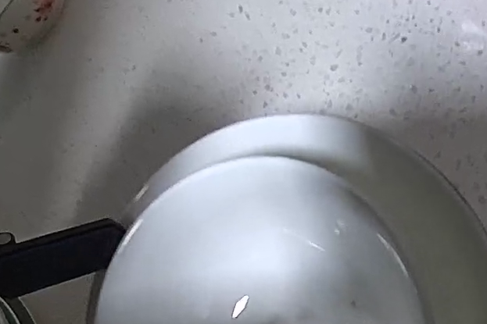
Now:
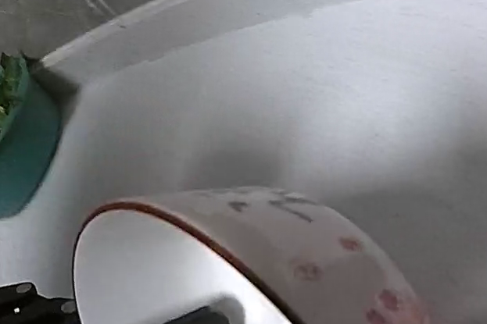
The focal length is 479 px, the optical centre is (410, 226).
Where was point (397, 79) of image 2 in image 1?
out of view
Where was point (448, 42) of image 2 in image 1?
out of view
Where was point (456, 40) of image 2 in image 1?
out of view
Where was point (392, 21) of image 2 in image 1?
out of view
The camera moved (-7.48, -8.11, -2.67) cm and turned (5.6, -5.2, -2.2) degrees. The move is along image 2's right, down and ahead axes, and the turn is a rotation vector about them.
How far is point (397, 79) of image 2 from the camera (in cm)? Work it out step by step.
In image 1: out of view, so can't triangulate
Depth by eye ≈ 33.0 cm
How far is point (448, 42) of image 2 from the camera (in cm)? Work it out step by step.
In image 1: out of view, so can't triangulate
Depth by eye ≈ 33.0 cm
